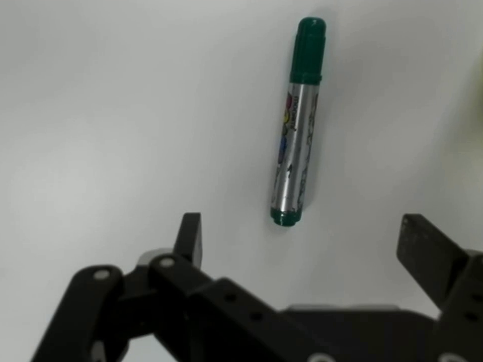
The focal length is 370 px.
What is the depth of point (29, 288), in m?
0.284
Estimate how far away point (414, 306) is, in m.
0.264
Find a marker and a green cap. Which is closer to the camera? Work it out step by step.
Marker: at (288, 194), depth ≈ 22.0 cm
Green cap: at (310, 35), depth ≈ 19.5 cm
Compare the depths: 19.5 < 22.0
Closer to the camera: green cap
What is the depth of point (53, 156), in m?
0.246
